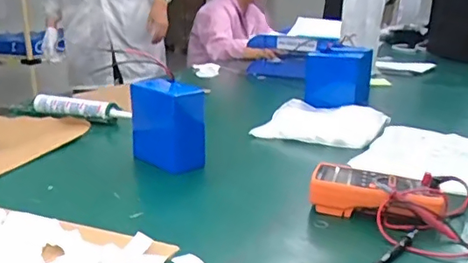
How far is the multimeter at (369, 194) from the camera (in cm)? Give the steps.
Edges: (309, 184), (447, 209)
Real size ~ 20.3 cm
Apparent size = sqrt((447 - 309)**2 + (209 - 184)**2) = 140 px
Focal length ~ 520 px
Depth = focal length * real size / apparent size = 520 * 20.3 / 140 = 75.4 cm
